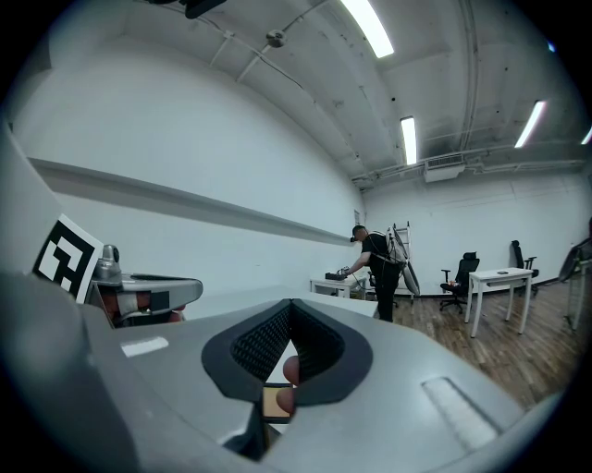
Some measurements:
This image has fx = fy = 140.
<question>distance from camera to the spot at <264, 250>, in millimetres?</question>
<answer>approx. 1339 millimetres</answer>
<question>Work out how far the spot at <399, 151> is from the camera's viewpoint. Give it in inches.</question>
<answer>approx. 89.7 inches</answer>
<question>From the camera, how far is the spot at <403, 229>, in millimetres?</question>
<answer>approx. 2831 millimetres</answer>
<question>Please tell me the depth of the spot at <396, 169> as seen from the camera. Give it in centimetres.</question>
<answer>approx. 264.8 centimetres</answer>
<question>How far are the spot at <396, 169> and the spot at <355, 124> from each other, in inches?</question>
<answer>approx. 61.1 inches</answer>
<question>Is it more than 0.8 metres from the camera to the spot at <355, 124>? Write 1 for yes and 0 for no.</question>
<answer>1</answer>
